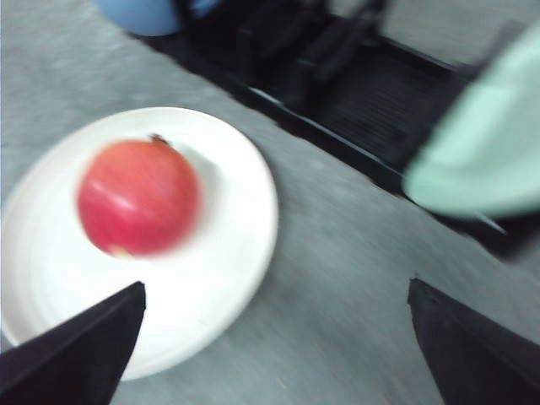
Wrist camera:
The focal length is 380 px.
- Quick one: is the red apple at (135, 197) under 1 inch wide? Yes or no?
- no
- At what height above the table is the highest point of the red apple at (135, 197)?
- 3.3 inches
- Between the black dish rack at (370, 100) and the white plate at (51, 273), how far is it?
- 11.1 inches
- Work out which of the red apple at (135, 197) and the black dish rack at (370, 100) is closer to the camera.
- the red apple
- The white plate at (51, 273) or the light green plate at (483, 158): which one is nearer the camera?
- the light green plate
